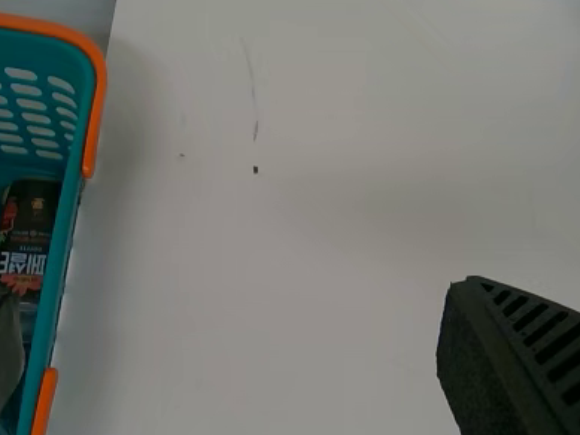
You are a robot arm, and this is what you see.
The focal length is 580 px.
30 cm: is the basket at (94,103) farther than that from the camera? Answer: yes
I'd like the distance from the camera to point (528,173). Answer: 50.0 cm
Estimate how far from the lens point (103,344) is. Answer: 39.0 cm
